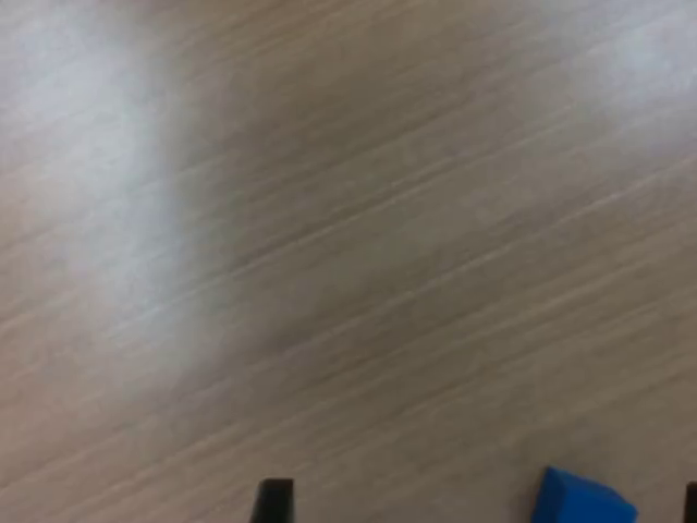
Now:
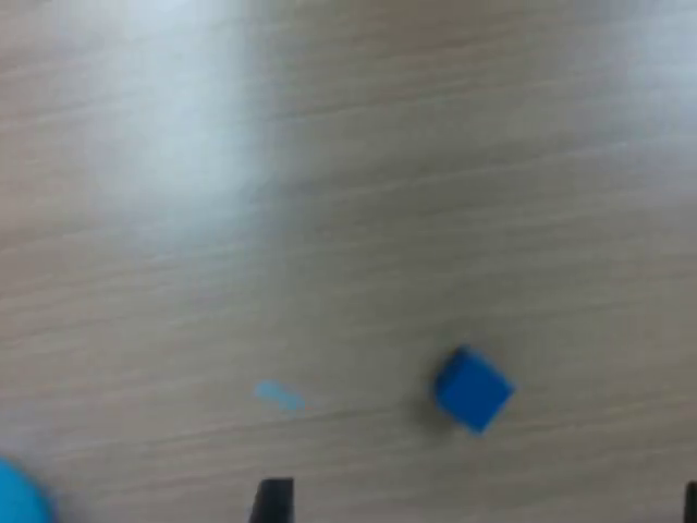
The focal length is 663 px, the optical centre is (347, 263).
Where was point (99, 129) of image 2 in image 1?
[26, 341]
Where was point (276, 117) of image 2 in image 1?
[230, 266]
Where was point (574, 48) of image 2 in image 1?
[549, 91]
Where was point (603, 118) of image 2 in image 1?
[608, 158]
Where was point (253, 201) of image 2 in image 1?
[230, 372]
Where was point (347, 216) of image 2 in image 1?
[347, 356]
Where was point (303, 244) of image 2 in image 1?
[304, 406]
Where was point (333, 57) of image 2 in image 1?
[278, 179]
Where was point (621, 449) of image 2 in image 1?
out of view
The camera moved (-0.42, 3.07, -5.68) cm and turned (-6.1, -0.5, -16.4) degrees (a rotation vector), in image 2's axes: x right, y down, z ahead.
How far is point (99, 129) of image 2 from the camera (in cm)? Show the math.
In image 1: (26, 341)
Lens distortion: small
Corrected for the turn = (26, 341) rotated by (6.1, 0.5, 16.4) degrees = (34, 178)
Shift in x = 34 − 99 = -65 px
Pixels from centre = 34 − 347 = -313 px
Depth = (focal length × move right − pixels from centre × move ahead) / shift = (663 × (-0.42) − (-313) × (-5.68)) / (-65) = (-278.46 − 1777.84) / (-65) = -2056.3 / (-65) = 31.6 cm
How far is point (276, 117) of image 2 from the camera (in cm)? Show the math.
In image 1: (230, 266)
Lens distortion: small
Corrected for the turn = (230, 266) rotated by (6.1, 0.5, 16.4) degrees = (249, 164)
Shift in y = 164 − 117 = 47 px
Pixels from centre = 164 − 263 = -99 px
Depth = (focal length × move down − pixels from centre × move ahead) / shift = (663 × 3.07 − (-99) × (-5.68)) / 47 = (2035.41 − 562.32) / 47 = 1473.09 / 47 = 31.3 cm
